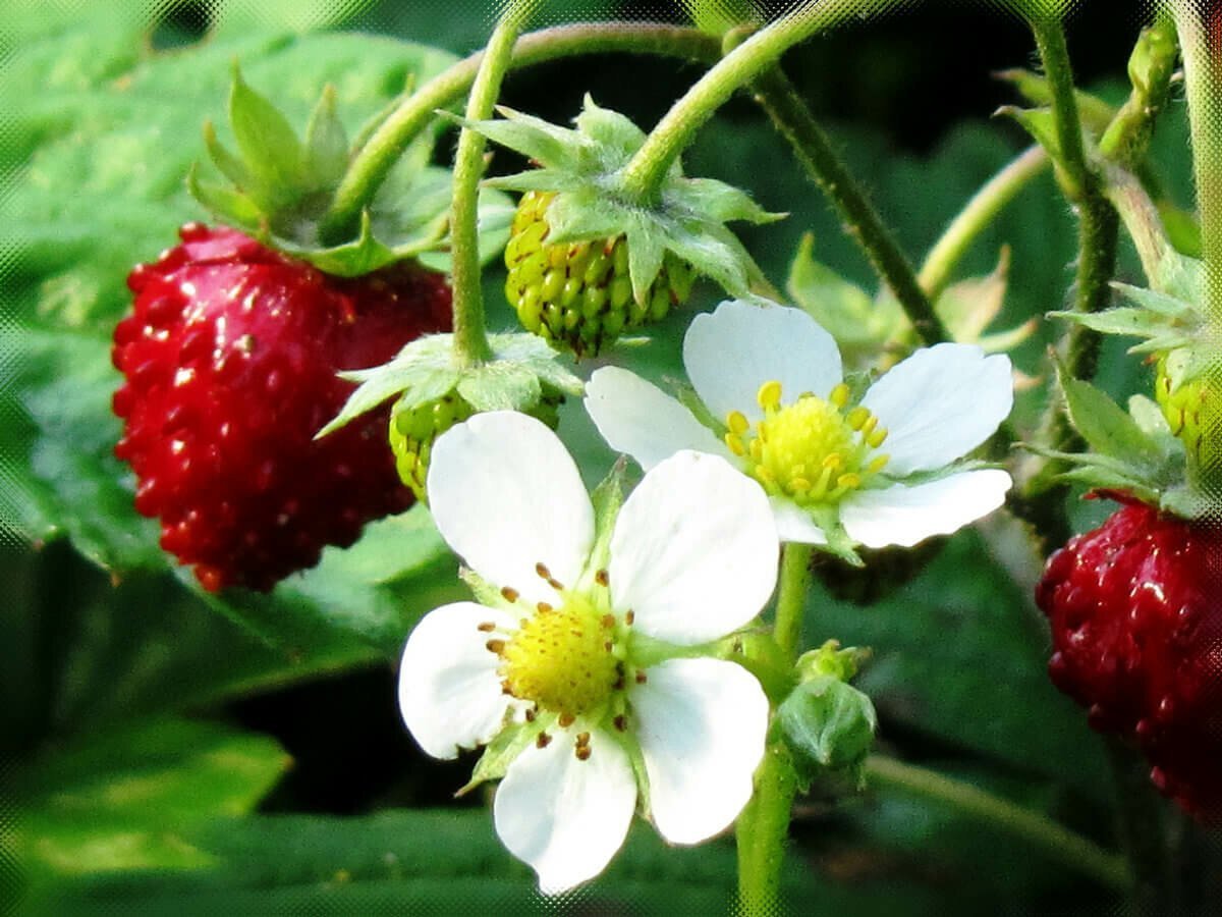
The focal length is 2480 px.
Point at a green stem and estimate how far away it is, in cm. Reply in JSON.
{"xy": [462, 81], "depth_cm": 9.7}
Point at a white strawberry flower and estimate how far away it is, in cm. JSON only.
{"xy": [593, 643], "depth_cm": 8.7}
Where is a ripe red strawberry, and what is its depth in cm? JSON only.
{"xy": [259, 399], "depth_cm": 10.3}
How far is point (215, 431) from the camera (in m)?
0.104
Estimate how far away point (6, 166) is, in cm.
13.0
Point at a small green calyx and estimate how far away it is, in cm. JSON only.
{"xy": [310, 183], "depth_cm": 10.5}
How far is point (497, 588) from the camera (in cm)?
9.0
